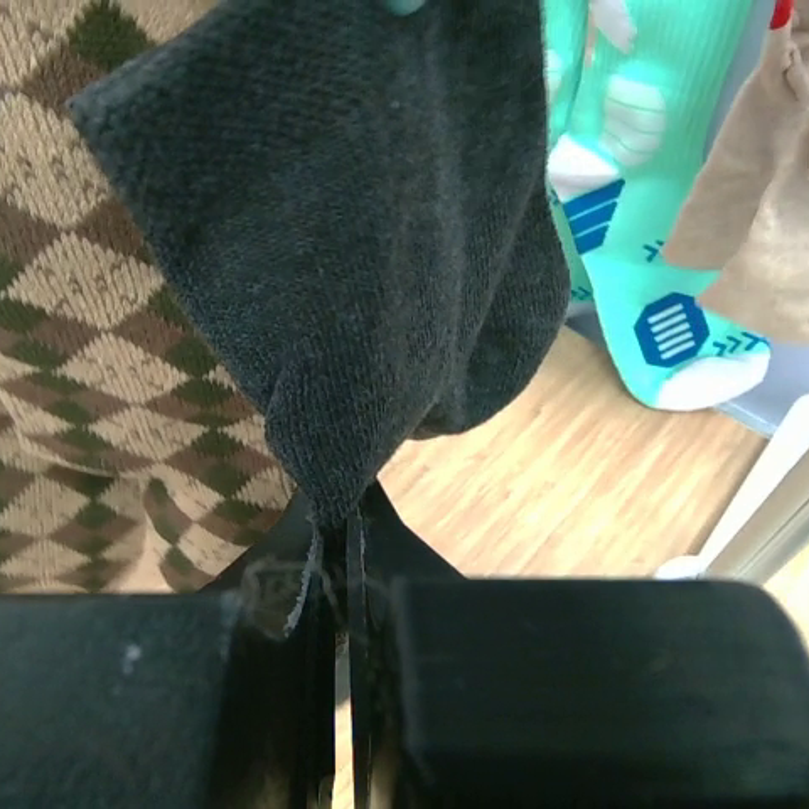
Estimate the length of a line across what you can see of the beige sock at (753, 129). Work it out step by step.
Actual size ≈ 2.9 cm
Endpoints: (727, 117), (781, 142)
Size in pixels = √((781 - 727)² + (142 - 117)²) = 60 px
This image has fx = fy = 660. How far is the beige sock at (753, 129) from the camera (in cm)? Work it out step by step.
Distance from the camera = focal length × actual size / size in pixels = 660 × 2.9 / 60 = 31.9 cm
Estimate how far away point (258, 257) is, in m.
0.103
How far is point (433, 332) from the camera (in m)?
0.122
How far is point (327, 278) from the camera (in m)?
0.106
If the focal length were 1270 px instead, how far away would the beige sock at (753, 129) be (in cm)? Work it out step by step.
Distance from the camera = focal length × actual size / size in pixels = 1270 × 2.9 / 60 = 61.4 cm
